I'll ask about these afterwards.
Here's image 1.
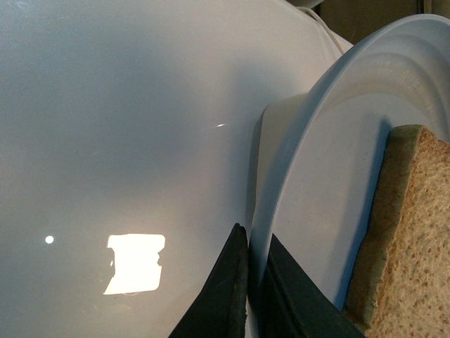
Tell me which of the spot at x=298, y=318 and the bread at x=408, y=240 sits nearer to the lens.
The spot at x=298, y=318.
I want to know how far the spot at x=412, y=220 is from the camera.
13.7 cm.
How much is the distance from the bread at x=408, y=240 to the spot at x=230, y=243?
10.0 cm.
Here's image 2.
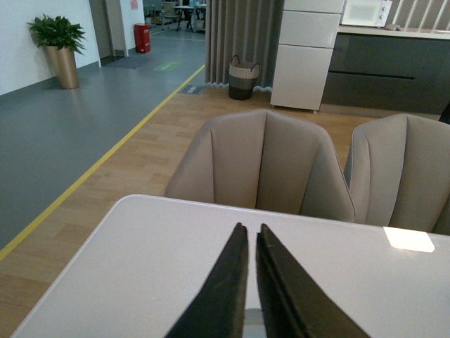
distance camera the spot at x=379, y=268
55.4 cm.
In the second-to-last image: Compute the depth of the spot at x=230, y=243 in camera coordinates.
8.5 cm.
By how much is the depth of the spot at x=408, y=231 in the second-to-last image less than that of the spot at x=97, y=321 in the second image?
30.9 cm.
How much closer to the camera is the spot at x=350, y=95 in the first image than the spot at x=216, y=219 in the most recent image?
52.5 cm.
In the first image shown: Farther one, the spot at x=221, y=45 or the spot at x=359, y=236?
The spot at x=221, y=45.
